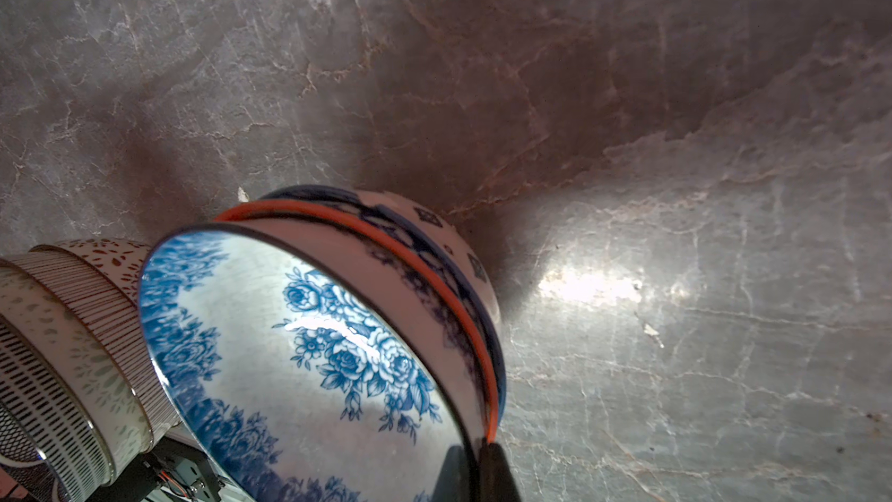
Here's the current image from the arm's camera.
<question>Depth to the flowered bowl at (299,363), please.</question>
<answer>approximately 153 mm</answer>
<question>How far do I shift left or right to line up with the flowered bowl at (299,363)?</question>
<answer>left by 74 mm</answer>
